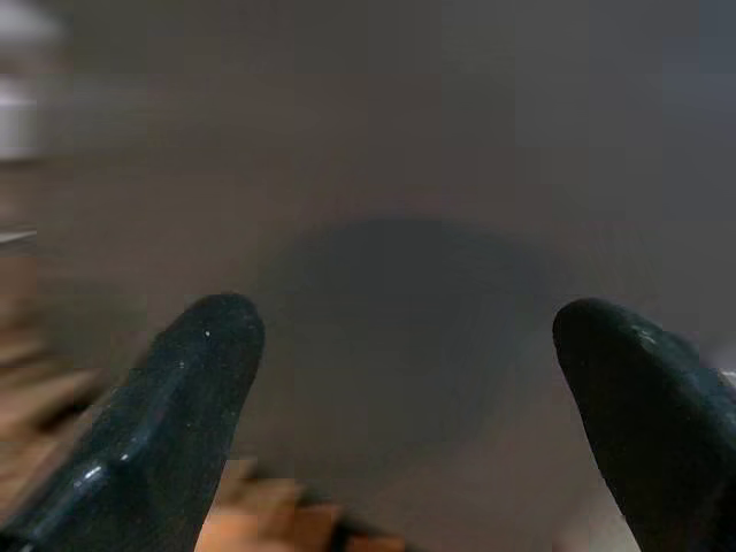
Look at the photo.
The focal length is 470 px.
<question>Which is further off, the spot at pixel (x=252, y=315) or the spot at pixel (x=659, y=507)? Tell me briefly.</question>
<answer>It would be the spot at pixel (x=252, y=315).</answer>
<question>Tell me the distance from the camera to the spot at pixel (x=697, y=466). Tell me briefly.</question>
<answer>Roughly 6.1cm from the viewpoint.</answer>
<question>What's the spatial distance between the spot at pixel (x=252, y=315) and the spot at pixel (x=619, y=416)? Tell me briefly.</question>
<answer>It's about 6.8cm.</answer>
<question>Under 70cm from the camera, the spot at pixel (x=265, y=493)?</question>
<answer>yep</answer>
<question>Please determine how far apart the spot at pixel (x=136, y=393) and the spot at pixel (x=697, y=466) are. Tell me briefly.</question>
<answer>roughly 7.4cm</answer>
